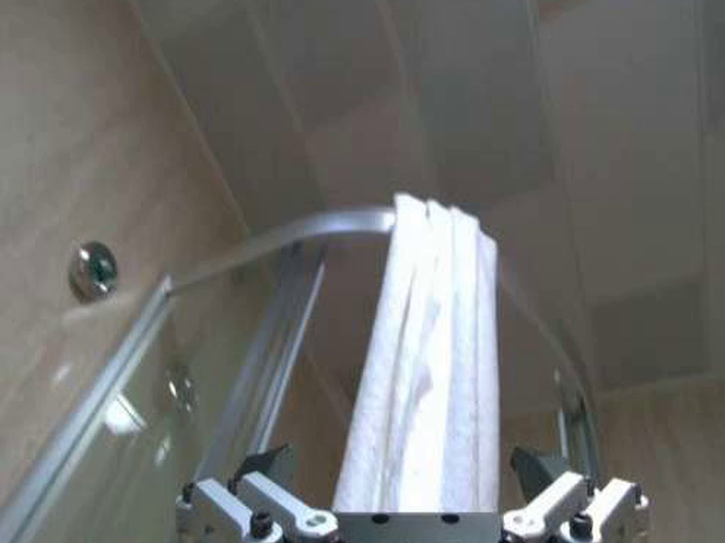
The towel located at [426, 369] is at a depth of 61.4 cm.
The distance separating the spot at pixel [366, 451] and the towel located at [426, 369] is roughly 13.5 cm.
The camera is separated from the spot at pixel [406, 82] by 115.2 cm.
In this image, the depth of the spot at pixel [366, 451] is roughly 51.7 cm.
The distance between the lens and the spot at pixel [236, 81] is 124.8 cm.
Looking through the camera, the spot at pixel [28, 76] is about 96.0 cm away.
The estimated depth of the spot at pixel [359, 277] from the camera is 103.1 cm.
